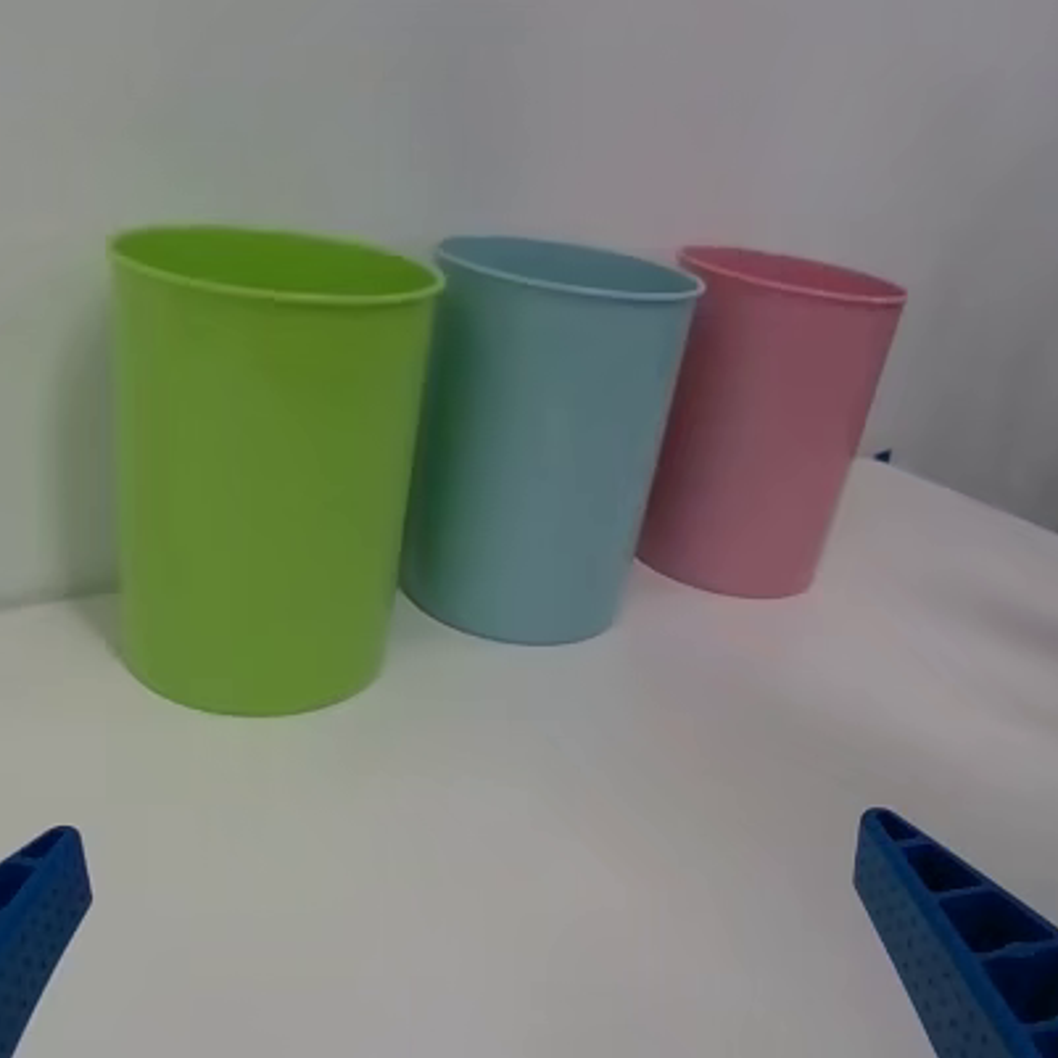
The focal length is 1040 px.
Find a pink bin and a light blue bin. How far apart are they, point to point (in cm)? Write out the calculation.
Pink bin: pixel (774, 397), depth ≈ 64.7 cm
Light blue bin: pixel (544, 402), depth ≈ 54.9 cm
Gap in the image plane ≈ 15.0 cm
Depth gap = 64.7 - 54.9 = 9.8 cm
Total distance = √(gap in the image plane² + depth gap²) = √(15.0² + 9.8²) = 17.9 cm
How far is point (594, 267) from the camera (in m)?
0.670
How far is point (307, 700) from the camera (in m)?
0.526
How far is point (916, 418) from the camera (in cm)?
111.6
